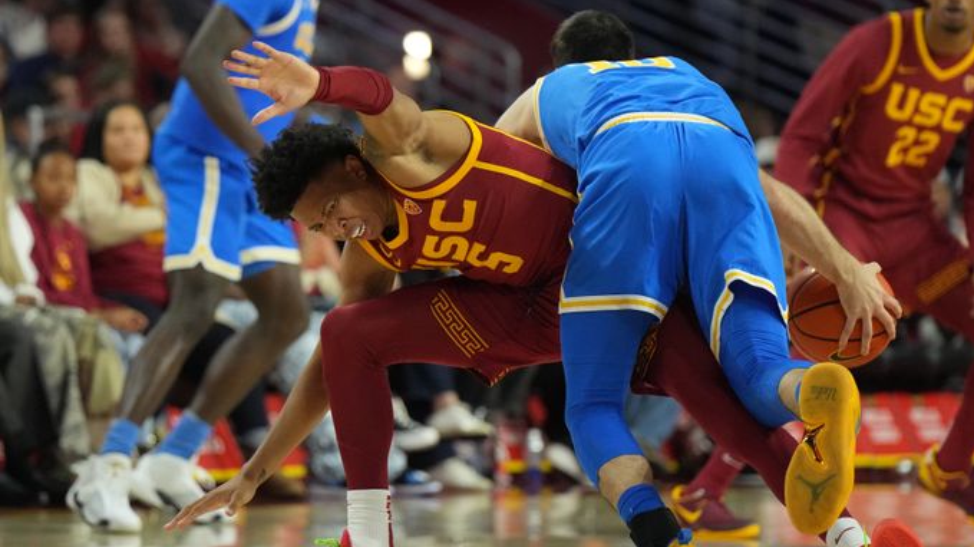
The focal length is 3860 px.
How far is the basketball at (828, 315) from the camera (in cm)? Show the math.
Opposite edges: (790, 284), (876, 358)
Physical size ~ 29.1 cm
Apparent size = sqrt((876 - 790)**2 + (358 - 284)**2) = 113 px
Depth = focal length * physical size / apparent size = 3860 * 29.1 / 113 = 994.0 cm
